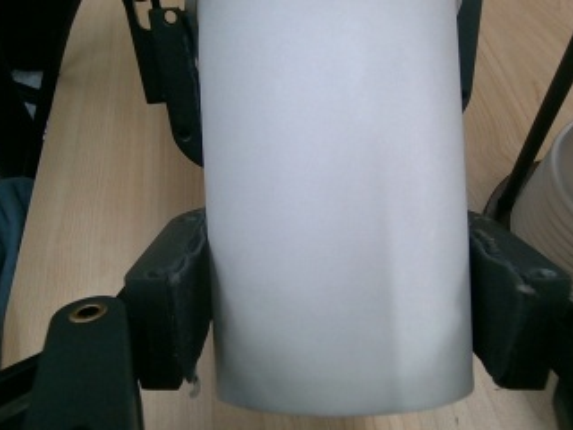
Estimate the true distance between pixel (459, 178) and pixel (79, 375). Report lengths in cm. Answer in JSON.
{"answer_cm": 7.4}
I need to know: is pixel (79, 375) nearer the camera than pixel (228, 389) is? Answer in JSON.
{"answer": true}
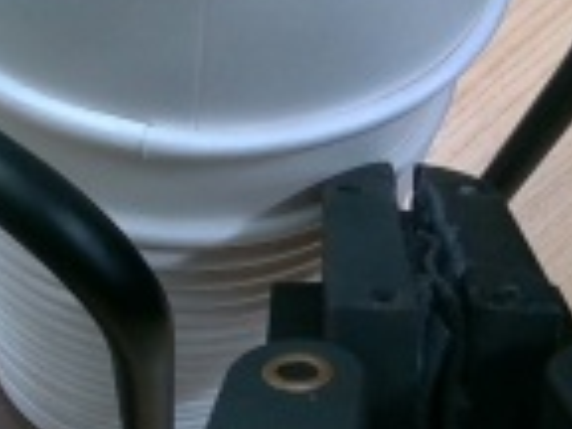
Estimate the true distance between pixel (49, 423) and pixel (335, 236). Report lengths in cm. Answer in JSON.
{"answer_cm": 10.7}
I need to know: is pixel (335, 236) nearer the camera than pixel (49, 423) is? Answer in JSON.
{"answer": true}
